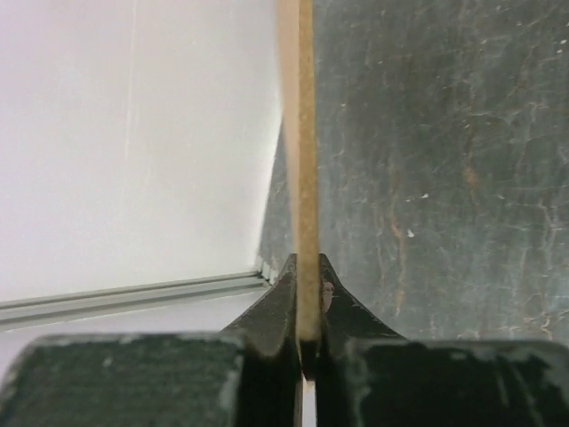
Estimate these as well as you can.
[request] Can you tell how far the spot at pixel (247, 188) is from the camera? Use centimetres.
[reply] I'd estimate 70.9 centimeters.
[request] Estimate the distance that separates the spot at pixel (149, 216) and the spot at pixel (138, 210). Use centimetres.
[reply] It comes to 2.2 centimeters.
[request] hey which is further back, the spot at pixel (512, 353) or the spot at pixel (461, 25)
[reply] The spot at pixel (461, 25), by depth.
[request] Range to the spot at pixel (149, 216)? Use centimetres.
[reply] Somewhere near 64.3 centimeters.
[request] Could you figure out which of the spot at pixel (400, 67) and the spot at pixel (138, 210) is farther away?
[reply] The spot at pixel (138, 210) lies farther out.
